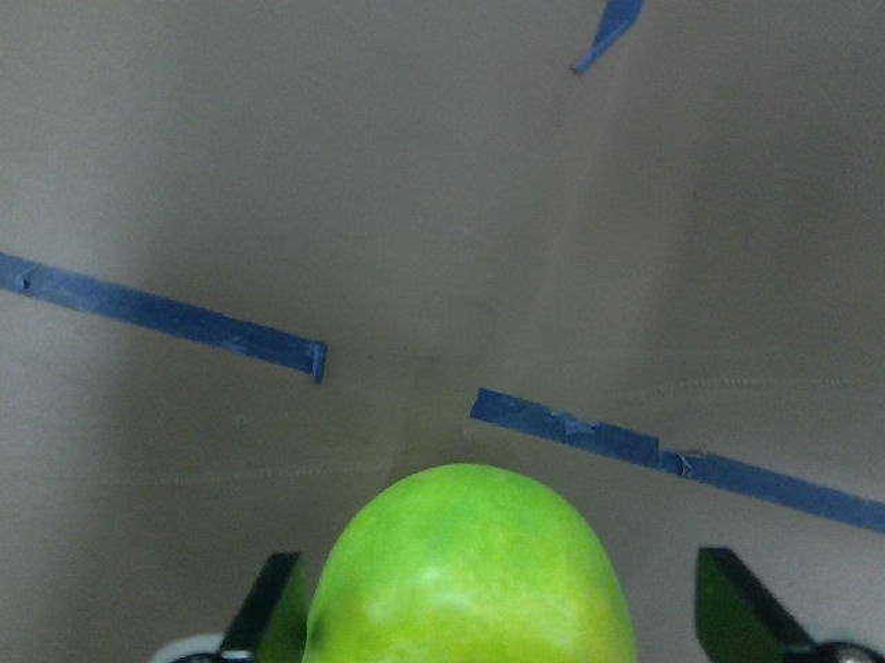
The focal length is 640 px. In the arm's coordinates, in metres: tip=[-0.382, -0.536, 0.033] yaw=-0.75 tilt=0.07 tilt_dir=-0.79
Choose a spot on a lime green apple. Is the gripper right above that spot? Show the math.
Lime green apple: pixel (468, 565)
Spot straight below the gripper: (495, 563)
Offset right in the image ≈ -0.008 m
Offset up in the image ≈ 0.001 m
Image right, in the arm's axes = (cos(yaw), sin(yaw)) = (cos(-0.75), sin(-0.75)) = (0.732, -0.682)
Image up, in the arm's axes = (-sin(yaw), cos(yaw)) = (0.682, 0.732)
Move = offset right * image right + offset up * image up = -0.008 * (0.732, -0.682) + 0.001 * (0.682, 0.732) = (-0.005, 0.006) m
New position = tip + move = (-0.382, -0.536) + (-0.005, 0.006) = (-0.387, -0.530) m
Distance to move = sqrt((-0.005)^2 + 0.006^2) = 0.008 m
Lined up (within 0.02 m)? 0.008 < 0.02, so yes
